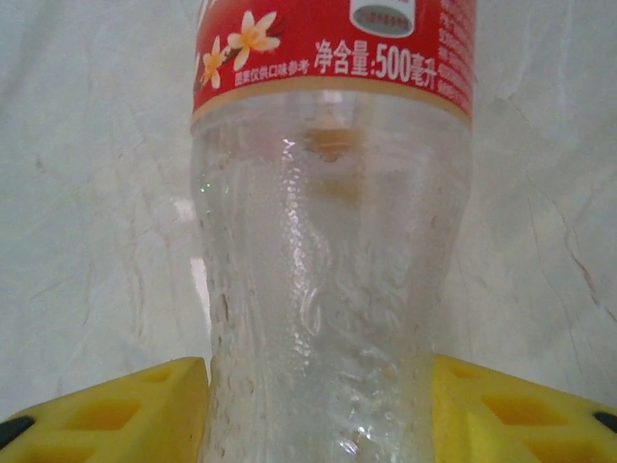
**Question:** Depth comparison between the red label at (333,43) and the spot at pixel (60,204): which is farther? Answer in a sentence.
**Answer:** Comparing how far the red label at (333,43) and the spot at pixel (60,204) are from the camera, the farther is the spot at pixel (60,204).

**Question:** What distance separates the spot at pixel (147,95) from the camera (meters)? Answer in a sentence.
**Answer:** The spot at pixel (147,95) lies at roughly 0.138 meters from the camera.

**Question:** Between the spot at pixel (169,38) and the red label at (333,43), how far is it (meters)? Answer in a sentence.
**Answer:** The distance from the red label at (333,43) to the spot at pixel (169,38) is 0.090 meters.

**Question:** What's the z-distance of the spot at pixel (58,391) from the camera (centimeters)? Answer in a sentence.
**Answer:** In camera coordinates, the spot at pixel (58,391) has a depth of 14.2 centimeters.

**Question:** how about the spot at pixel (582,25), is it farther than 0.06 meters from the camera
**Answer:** yes

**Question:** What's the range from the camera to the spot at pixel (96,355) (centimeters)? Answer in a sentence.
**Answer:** In this image, the depth of the spot at pixel (96,355) is roughly 13.9 centimeters.

